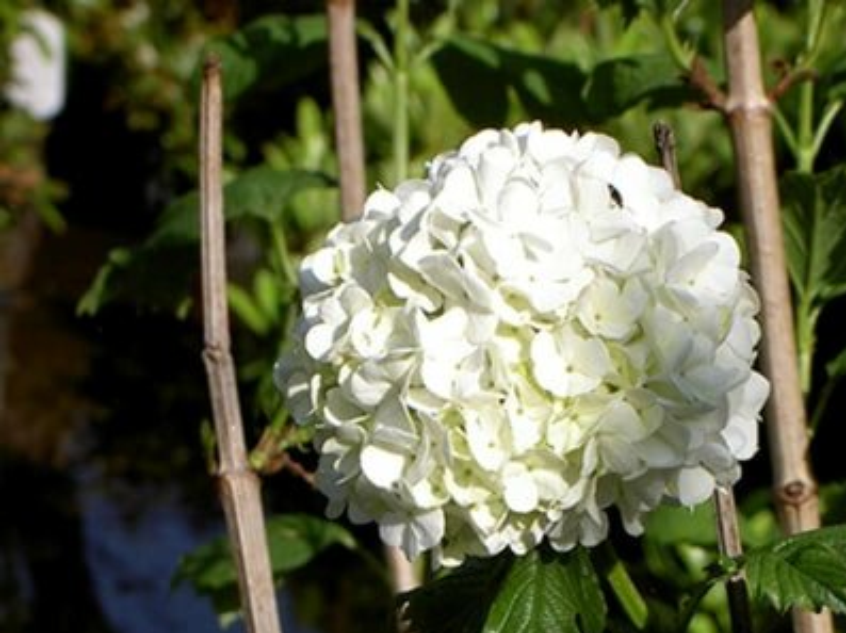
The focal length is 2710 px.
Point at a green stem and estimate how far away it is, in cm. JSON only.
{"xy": [806, 342], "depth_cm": 68.8}
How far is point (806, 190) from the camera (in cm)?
69.2
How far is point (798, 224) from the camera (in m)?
0.702
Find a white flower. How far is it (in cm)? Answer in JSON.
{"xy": [525, 350], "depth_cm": 51.9}
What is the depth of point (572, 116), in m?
0.764
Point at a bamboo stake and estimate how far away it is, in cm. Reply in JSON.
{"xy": [233, 423], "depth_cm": 60.9}
